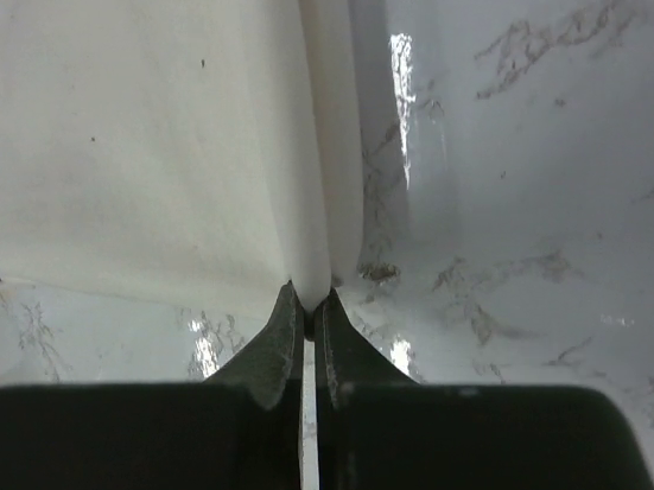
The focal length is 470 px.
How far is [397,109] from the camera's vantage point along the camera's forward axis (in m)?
0.123

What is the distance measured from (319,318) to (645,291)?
0.257 feet

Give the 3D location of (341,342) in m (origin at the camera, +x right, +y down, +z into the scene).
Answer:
(0.003, 0.020, 0.098)

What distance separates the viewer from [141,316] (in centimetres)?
23.5

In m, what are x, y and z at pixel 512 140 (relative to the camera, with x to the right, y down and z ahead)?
(0.045, -0.025, 0.112)

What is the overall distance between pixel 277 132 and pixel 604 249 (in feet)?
0.299

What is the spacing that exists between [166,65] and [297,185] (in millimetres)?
61

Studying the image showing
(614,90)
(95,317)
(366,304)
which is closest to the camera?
(614,90)

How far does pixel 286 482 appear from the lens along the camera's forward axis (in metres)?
0.062

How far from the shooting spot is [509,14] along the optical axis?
0.330ft

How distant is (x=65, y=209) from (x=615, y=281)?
210 millimetres

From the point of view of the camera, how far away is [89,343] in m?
0.279

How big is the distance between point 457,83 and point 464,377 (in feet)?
0.299

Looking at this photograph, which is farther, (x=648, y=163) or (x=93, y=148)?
(x=93, y=148)

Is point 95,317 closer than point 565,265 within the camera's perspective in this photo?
No

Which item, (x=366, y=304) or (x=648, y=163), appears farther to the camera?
(x=366, y=304)

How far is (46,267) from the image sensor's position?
22.4 centimetres

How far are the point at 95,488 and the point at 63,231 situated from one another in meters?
0.210

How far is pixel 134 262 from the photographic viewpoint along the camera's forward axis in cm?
19.8

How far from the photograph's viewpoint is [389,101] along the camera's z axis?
122 mm

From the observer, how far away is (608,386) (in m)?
0.127

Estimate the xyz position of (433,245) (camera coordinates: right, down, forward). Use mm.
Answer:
(31, 0, 135)

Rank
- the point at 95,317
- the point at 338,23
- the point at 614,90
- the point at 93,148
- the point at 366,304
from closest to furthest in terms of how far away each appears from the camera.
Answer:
1. the point at 614,90
2. the point at 338,23
3. the point at 366,304
4. the point at 93,148
5. the point at 95,317
